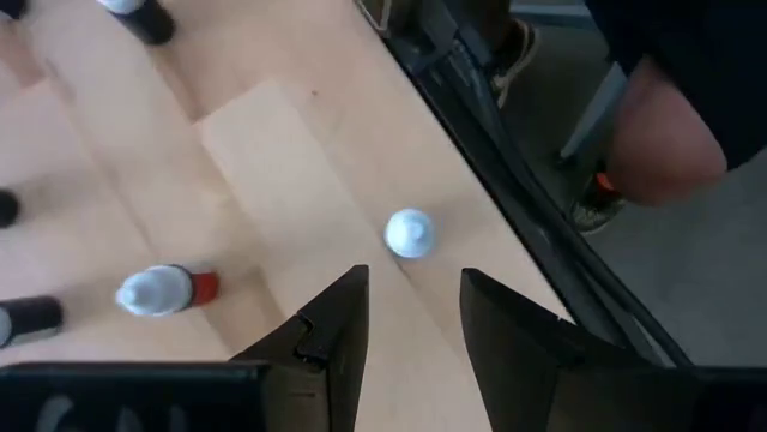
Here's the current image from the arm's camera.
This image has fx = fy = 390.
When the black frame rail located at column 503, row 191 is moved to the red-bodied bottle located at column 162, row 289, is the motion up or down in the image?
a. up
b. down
b
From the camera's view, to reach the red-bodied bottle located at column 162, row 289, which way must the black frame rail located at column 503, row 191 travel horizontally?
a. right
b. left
b
